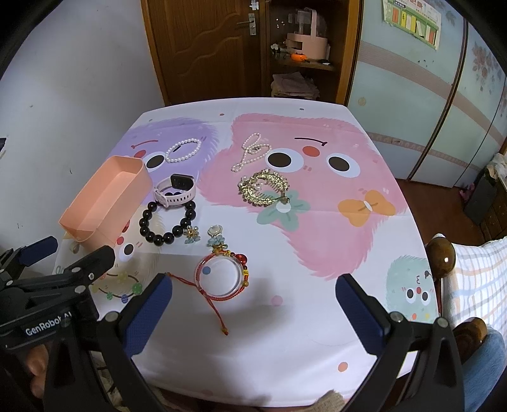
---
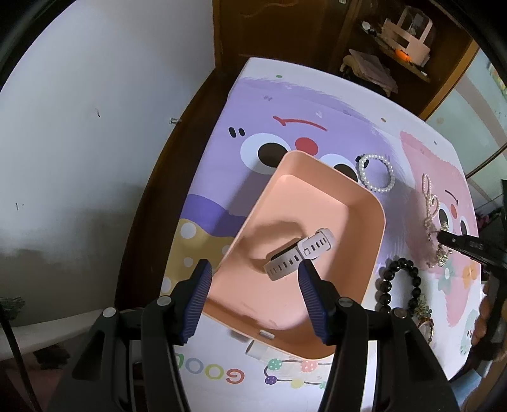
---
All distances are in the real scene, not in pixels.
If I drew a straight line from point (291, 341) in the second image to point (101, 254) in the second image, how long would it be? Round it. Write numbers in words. seventy-five centimetres
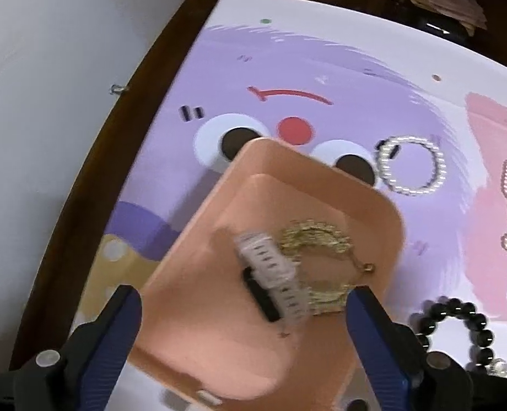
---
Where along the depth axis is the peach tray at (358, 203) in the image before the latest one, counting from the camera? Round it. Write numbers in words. twenty centimetres
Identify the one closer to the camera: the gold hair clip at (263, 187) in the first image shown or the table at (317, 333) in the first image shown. the table
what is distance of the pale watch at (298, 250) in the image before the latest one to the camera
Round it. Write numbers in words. fourteen centimetres
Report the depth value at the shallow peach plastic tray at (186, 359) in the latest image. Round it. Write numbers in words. twenty-one centimetres
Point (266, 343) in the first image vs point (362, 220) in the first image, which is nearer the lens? point (266, 343) in the first image
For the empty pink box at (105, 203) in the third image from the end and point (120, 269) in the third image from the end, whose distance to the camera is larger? the empty pink box at (105, 203) in the third image from the end
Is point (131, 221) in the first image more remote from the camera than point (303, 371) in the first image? yes
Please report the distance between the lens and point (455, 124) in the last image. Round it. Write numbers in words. thirty-three centimetres
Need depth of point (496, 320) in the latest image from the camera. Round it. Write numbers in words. twenty-three centimetres
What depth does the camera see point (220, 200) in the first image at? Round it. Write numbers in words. twenty-eight centimetres
